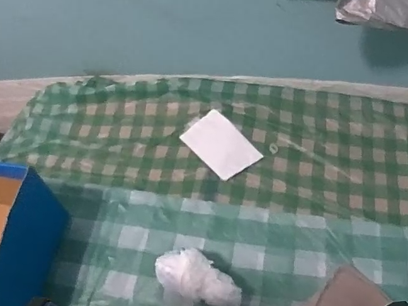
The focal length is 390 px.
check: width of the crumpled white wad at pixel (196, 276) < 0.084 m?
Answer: yes
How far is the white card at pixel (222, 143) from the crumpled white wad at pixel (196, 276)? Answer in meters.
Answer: 0.581 m
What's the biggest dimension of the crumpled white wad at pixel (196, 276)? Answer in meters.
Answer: 0.093 m
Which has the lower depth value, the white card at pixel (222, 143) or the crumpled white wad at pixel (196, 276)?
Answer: the crumpled white wad
